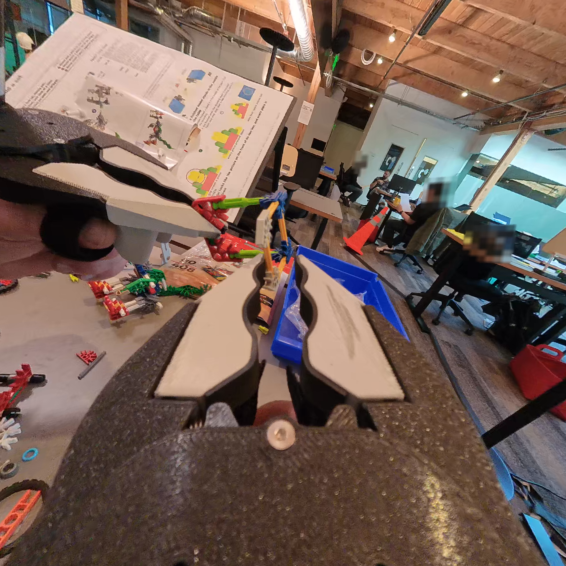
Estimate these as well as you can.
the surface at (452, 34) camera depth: 157.6 inches
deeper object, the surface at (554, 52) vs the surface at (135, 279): the surface at (554, 52)
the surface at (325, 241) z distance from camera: 135.2 inches
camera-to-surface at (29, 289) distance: 14.0 inches
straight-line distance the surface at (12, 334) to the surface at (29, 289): 3.7 inches
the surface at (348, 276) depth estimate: 23.8 inches
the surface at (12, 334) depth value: 11.6 inches
